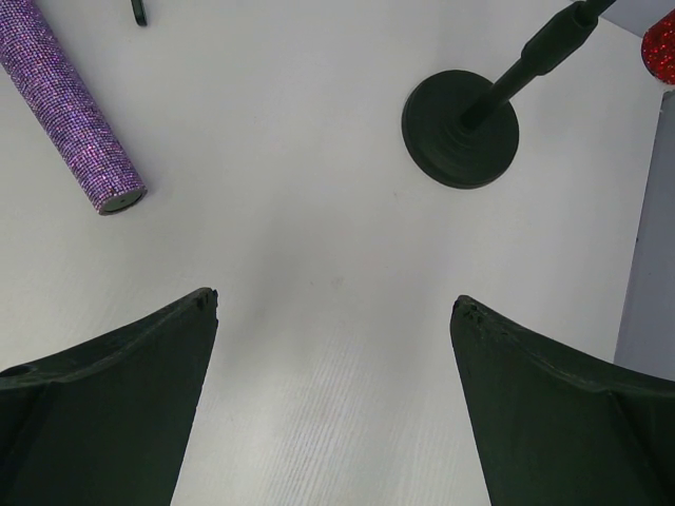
* **the purple glitter microphone at (x=50, y=84) approach depth from the gripper tips:** 18 cm
* **lateral correction for the purple glitter microphone at (x=50, y=84):** left
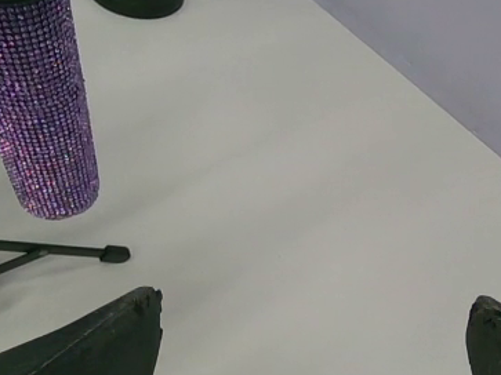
* **the purple glitter microphone at (x=17, y=47) approach depth from the gripper tips:** 8 cm
* **lateral correction for the purple glitter microphone at (x=17, y=47):** left
